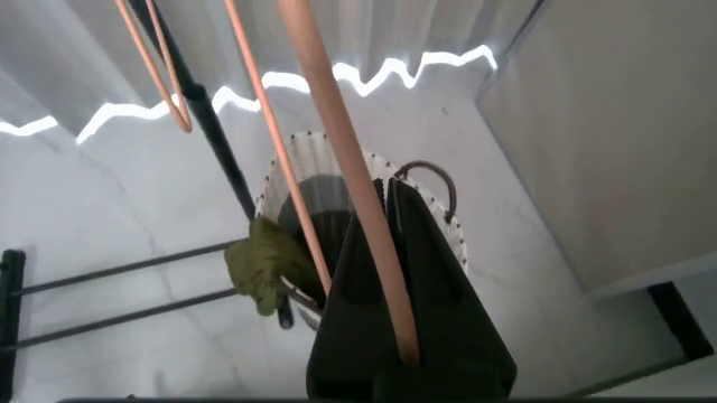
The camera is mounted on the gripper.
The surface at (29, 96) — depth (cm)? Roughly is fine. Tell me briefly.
The surface at (29, 96) appears at a camera distance of 110 cm.
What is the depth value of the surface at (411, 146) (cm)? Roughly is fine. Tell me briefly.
The surface at (411, 146) lies at roughly 129 cm from the camera.
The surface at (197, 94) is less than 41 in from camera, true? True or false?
true
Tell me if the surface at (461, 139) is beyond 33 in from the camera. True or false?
true
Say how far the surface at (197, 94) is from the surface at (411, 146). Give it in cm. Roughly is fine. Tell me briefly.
The estimated distance from the surface at (411, 146) to the surface at (197, 94) is 95 cm.
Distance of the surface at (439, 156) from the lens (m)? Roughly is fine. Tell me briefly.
The distance between the lens and the surface at (439, 156) is 1.29 m.
